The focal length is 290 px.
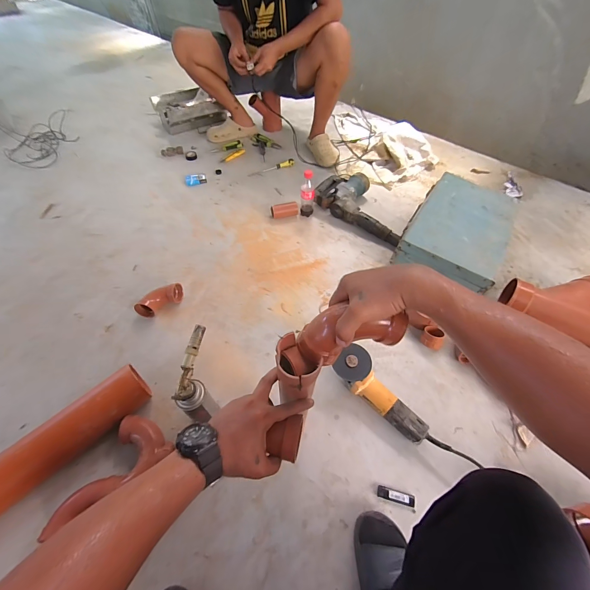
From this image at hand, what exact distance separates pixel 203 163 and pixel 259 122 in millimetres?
418

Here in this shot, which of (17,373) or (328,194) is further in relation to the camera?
(328,194)

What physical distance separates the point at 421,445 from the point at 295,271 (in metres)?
0.62

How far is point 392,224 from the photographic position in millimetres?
1186

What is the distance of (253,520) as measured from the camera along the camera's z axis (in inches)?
24.05

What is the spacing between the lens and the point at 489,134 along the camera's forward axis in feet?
5.28

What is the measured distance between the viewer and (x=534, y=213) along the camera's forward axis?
3.964ft

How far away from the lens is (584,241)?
1.08m

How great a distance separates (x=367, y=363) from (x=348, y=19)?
2019mm

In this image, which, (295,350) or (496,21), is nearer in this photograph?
(295,350)

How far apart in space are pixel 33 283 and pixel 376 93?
212.0 centimetres

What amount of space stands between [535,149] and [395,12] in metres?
1.05

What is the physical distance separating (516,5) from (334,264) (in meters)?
1.43

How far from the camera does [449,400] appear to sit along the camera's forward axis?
0.75 metres

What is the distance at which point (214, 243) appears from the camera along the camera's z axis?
3.633 ft

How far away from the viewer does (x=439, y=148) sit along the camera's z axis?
1.47 m

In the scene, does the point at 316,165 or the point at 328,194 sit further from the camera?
the point at 316,165

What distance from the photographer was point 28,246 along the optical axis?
3.378 ft

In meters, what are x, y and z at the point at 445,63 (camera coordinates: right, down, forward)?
(0.822, -1.265, 1.609)

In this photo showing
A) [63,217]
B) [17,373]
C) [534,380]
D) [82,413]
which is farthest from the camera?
[63,217]

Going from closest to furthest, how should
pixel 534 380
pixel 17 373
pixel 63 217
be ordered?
pixel 534 380 < pixel 17 373 < pixel 63 217

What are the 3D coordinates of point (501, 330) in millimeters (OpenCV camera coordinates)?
(195, 34, 278)

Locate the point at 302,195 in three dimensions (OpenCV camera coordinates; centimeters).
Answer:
(2.8, -38.0, 112.1)
